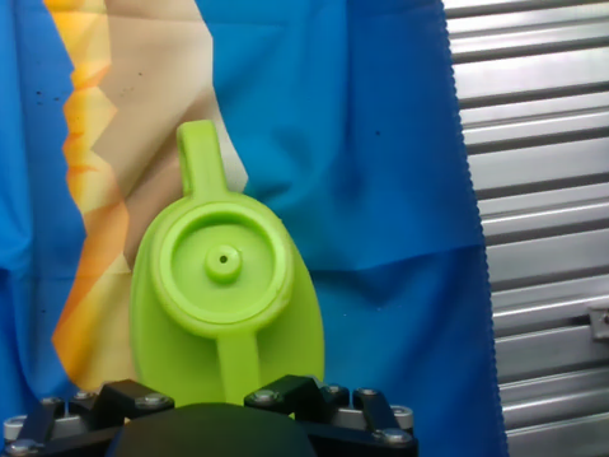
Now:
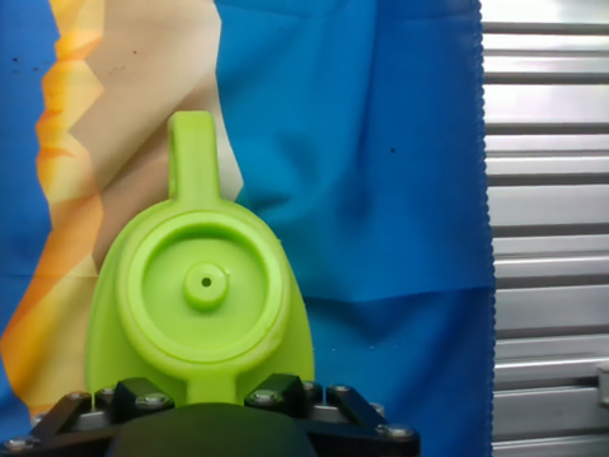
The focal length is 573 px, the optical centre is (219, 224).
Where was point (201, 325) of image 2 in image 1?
[223, 294]
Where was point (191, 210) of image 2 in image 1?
[204, 203]
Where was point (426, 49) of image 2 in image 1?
[398, 39]
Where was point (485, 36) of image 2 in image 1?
[449, 21]
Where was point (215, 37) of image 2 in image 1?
[208, 52]
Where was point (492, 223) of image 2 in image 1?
[476, 187]
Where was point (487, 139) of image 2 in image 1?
[462, 113]
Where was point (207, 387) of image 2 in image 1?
[233, 343]
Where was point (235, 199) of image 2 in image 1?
[242, 191]
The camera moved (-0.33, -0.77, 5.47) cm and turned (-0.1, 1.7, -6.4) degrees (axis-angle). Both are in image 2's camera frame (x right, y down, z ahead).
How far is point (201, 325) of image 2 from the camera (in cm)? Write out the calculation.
In image 1: (223, 294)
Lens distortion: small
Corrected for the turn = (223, 294) rotated by (0.1, -1.7, 6.4) degrees = (198, 292)
Parallax in y = 292 - 325 = -33 px
Pixels from centre = 292 - 224 = 68 px
Depth = (focal length * move down - pixels from centre * move ahead) / parallax = (573 * (-0.77) - 68 * 5.47) / (-33) = (-441.21 - 371.96) / (-33) = -813.17 / (-33) = 24.6 cm
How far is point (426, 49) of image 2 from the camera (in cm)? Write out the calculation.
In image 1: (398, 39)
Lens distortion: small
Corrected for the turn = (398, 39) rotated by (0.1, -1.7, 6.4) degrees = (399, 60)
Parallax in x = 399 - 426 = -27 px
Pixels from centre = 399 - 219 = 180 px
Depth = (focal length * move right - pixels from centre * move ahead) / parallax = (573 * (-0.33) - 180 * 5.47) / (-27) = (-189.09 - 984.6) / (-27) = -1173.69 / (-27) = 43.5 cm
